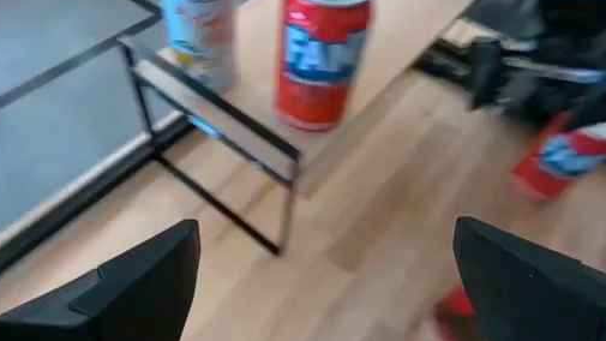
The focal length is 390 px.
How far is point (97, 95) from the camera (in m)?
1.75
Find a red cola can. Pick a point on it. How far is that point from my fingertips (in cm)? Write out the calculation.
Where the fingertips would meet: at (328, 239), depth: about 11.0 cm
Red cola can: at (568, 154), depth: about 43.0 cm
Forward = object depth - fingertip depth = 43.0 - 11.0 = 32.0 cm
Right of the fingertips: about 29.8 cm
Down from the fingertips: about -3.8 cm
Distance = sqrt(forward^2 + right^2 + down^2) = sqrt(32.0^2 + 29.8^2 + (-3.8)^2) = 43.9 cm
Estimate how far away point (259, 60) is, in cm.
39.1
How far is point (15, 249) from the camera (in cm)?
39.4
